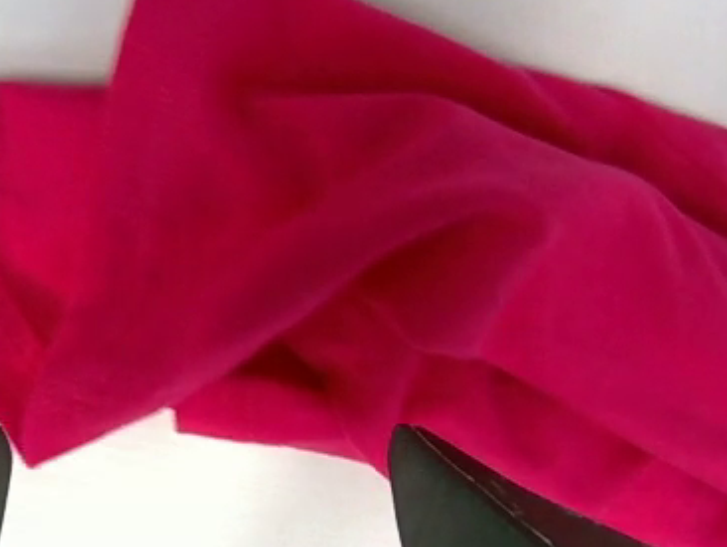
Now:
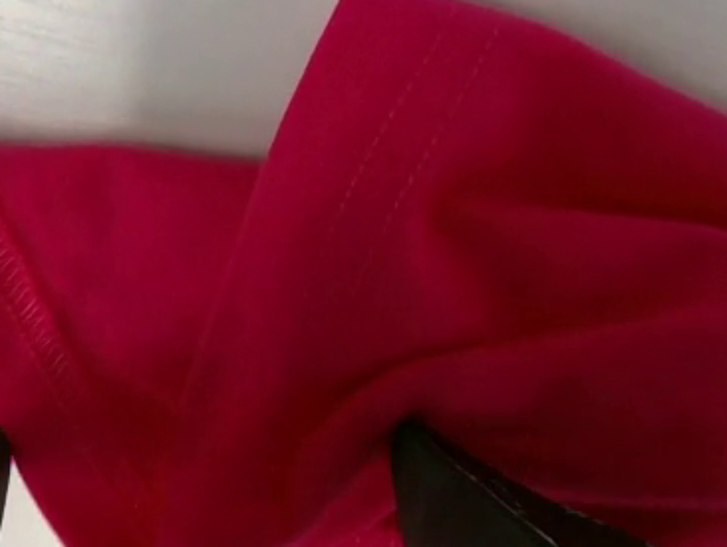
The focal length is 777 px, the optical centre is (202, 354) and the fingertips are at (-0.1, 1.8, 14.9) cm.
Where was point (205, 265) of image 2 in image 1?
[78, 163]
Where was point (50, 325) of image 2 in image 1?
out of view
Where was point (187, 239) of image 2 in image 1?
[62, 145]
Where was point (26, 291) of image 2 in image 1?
out of view
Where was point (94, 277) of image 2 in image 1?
out of view
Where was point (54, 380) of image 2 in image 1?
out of view
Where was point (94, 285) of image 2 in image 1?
out of view
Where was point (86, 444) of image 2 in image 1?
[3, 320]
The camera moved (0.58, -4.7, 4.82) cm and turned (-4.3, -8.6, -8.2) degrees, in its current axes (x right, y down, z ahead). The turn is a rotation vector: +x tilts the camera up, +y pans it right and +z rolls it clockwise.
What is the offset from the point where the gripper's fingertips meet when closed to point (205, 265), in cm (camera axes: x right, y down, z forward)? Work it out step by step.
Same point in image 1: (78, 163)
Lens distortion: small
Without the rotation = (78, 163) rotated by (4.3, 8.6, 8.2) degrees = (227, 95)
Parallax in y = 95 - 265 = -170 px
Pixels from centre = 95 - 354 = -259 px
Depth = (focal length · move down - pixels from centre · move ahead) / parallax = (777 · (-4.7) - (-259) · 4.82) / (-170) = (-3651.9 - (-1248.38)) / (-170) = -2403.52 / (-170) = 14.1 cm
Right of the camera = (x - centre x) · depth / focal length = (205 - 202) · 14.1 / 777 = 0.1 cm
Down from the camera = (y - centre y) · depth / focal length = (265 - 354) · 14.1 / 777 = -1.6 cm
From the fingertips = (right, down, depth) - fingertips = (0.1, -1.6, 14.1) - (-0.1, 1.8, 14.9) = (0.2, -3.4, -0.8) cm
Between the fingers? no
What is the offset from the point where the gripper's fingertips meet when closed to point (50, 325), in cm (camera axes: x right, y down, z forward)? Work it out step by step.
Same point in image 1: out of view, so can't triangulate
Depth by eye ≈ 14.3 cm
Right of the camera = (x - centre x) · depth / focal length = (50 - 202) · 14.3 / 777 = -2.8 cm
Down from the camera = (y - centre y) · depth / focal length = (325 - 354) · 14.3 / 777 = -0.5 cm
From the fingertips = (right, down, depth) - fingertips = (-2.8, -0.5, 14.3) - (-0.1, 1.8, 14.9) = (-2.7, -2.3, -0.6) cm
Between the fingers? no
